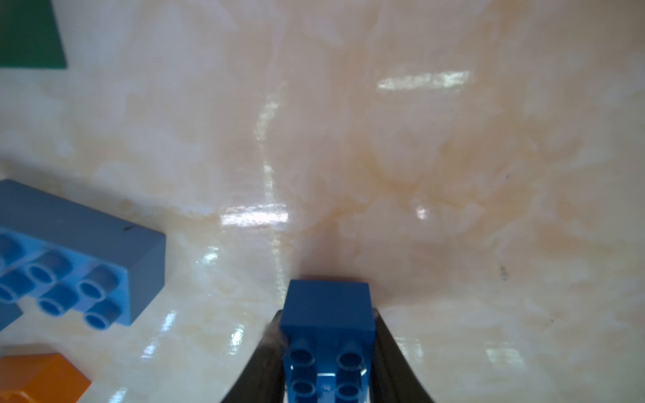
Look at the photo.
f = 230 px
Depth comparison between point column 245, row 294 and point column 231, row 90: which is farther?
Point column 245, row 294
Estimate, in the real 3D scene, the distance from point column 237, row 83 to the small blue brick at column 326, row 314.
7.6 cm
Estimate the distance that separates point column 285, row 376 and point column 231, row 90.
8.3 cm
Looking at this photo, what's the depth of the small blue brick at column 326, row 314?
7.8 cm
